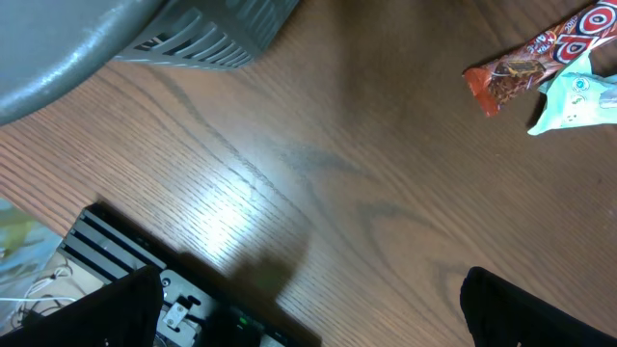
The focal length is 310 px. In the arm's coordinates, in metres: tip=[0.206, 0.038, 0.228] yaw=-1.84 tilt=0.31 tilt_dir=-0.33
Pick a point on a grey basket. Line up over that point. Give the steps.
Grey basket: at (206, 34)
Going straight down, the gripper lands at: (305, 173)
Offset right in the picture ≈ -0.047 m
Offset up in the picture ≈ 0.089 m
Picture right, in the arm's axes = (cos(yaw), sin(yaw)) = (cos(-1.84), sin(-1.84)) = (-0.266, -0.964)
Picture up, in the arm's axes = (-sin(yaw), cos(yaw)) = (0.964, -0.266)
Move = offset right × picture right + offset up × picture up = -0.047 × (-0.266, -0.964) + 0.089 × (0.964, -0.266) = (0.098, 0.022) m
New position = tip + move = (0.206, 0.038) + (0.098, 0.022) = (0.304, 0.060) m
Distance to move = √(0.098² + 0.022²) = 0.100 m
Lined up already (within 0.02 m)? 0.100 ≥ 0.02, so no
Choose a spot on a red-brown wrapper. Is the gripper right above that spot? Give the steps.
Red-brown wrapper: at (504, 77)
Going straight down, the gripper lands at: (305, 173)
Offset right in the picture ≈ 0.194 m
Offset up in the picture ≈ 0.099 m
Picture right, in the arm's axes = (cos(yaw), sin(yaw)) = (cos(-1.84), sin(-1.84)) = (-0.266, -0.964)
Picture up, in the arm's axes = (-sin(yaw), cos(yaw)) = (0.964, -0.266)
Move = offset right × picture right + offset up × picture up = 0.194 × (-0.266, -0.964) + 0.099 × (0.964, -0.266) = (0.044, -0.213) m
New position = tip + move = (0.206, 0.038) + (0.044, -0.213) = (0.250, -0.175) m
Distance to move = √(0.044² + (-0.213)²) = 0.217 m
Lined up (within 0.02 m)? 0.217 ≥ 0.02, so no
